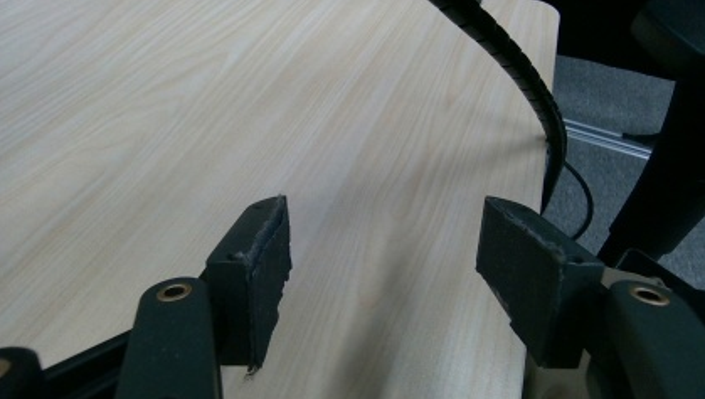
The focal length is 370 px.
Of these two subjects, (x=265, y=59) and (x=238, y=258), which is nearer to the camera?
(x=238, y=258)

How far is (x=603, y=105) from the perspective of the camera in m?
1.277

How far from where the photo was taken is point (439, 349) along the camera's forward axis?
0.151 metres

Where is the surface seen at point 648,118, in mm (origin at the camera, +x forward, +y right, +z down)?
(1242, 1017, -278)

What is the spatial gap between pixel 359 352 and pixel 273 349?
0.035 m

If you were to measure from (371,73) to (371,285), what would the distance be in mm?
165

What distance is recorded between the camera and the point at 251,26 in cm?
29.7

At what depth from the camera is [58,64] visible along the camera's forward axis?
0.254 metres

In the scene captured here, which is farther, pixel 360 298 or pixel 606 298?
pixel 360 298

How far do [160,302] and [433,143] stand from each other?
189mm

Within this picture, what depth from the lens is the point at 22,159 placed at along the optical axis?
0.660 feet

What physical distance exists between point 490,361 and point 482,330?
12 mm

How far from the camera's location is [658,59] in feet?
0.777

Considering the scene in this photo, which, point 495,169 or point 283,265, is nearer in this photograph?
point 283,265

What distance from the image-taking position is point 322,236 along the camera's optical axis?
0.594 feet

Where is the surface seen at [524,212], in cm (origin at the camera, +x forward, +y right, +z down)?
(9.0, 4.2, 0.3)

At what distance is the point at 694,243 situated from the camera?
94.6cm
